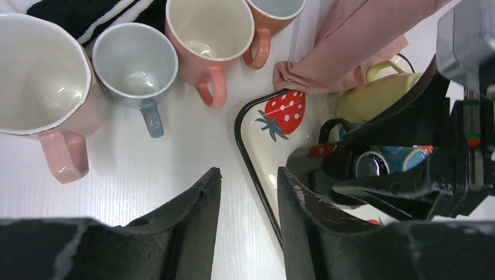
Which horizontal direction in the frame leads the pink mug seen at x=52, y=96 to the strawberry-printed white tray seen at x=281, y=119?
Right
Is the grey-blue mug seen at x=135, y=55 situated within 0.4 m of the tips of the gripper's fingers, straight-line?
Yes
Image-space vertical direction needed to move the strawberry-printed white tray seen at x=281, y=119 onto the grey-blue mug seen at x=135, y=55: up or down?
Up
